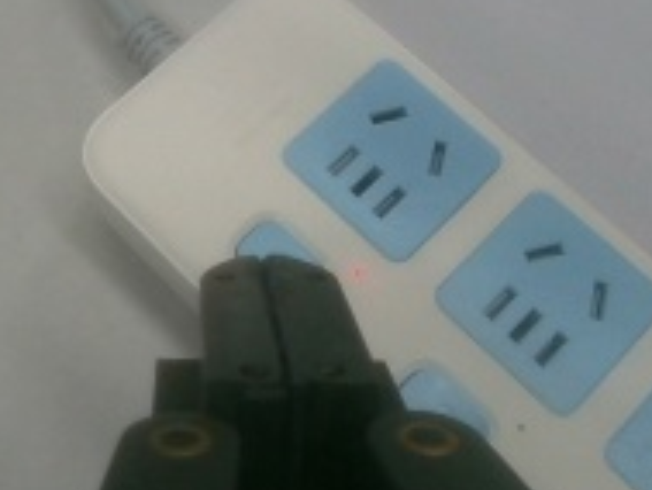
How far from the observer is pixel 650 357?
15.6cm

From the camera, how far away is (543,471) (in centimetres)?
14.6

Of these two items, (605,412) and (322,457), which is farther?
(605,412)

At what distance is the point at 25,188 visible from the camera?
0.581ft

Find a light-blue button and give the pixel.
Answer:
(277, 243)

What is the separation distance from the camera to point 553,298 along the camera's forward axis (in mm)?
157

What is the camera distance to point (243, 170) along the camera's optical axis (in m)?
0.155

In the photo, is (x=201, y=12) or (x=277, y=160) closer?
(x=277, y=160)

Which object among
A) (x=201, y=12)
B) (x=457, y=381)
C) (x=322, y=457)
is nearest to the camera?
(x=322, y=457)

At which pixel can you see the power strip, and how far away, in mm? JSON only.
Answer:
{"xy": [501, 267], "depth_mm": 157}

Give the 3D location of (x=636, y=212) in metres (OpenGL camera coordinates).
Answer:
(0.075, 0.008, -0.201)

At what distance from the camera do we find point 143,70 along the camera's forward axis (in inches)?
6.83

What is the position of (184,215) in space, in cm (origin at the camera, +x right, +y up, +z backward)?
(-2.9, 0.6, -15.1)

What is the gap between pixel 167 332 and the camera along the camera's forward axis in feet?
0.568

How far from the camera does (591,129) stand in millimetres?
205

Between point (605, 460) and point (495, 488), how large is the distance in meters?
0.091

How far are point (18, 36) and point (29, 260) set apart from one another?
61mm

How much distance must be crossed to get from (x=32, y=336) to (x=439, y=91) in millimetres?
107

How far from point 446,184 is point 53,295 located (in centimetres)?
9.3
